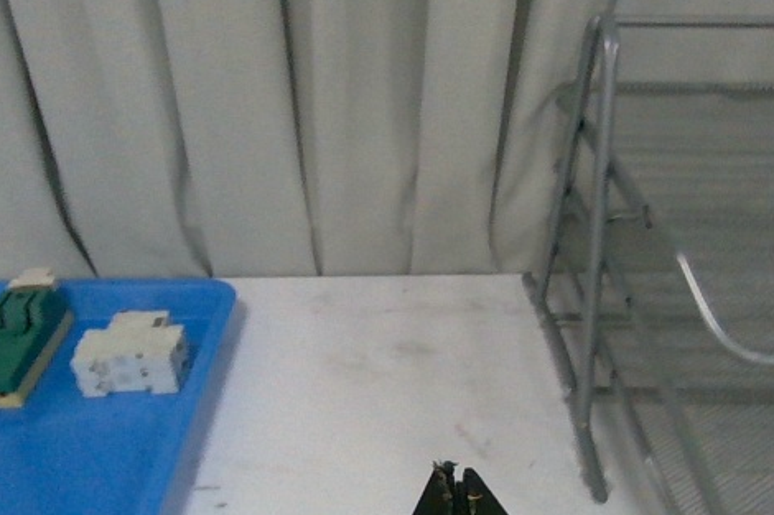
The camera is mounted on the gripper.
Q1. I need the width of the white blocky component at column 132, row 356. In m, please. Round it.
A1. 0.08 meters

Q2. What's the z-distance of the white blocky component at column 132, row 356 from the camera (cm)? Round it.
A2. 49 centimeters

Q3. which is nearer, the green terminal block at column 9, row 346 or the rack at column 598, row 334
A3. the rack

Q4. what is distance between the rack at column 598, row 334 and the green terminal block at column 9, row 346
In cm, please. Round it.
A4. 45 centimeters

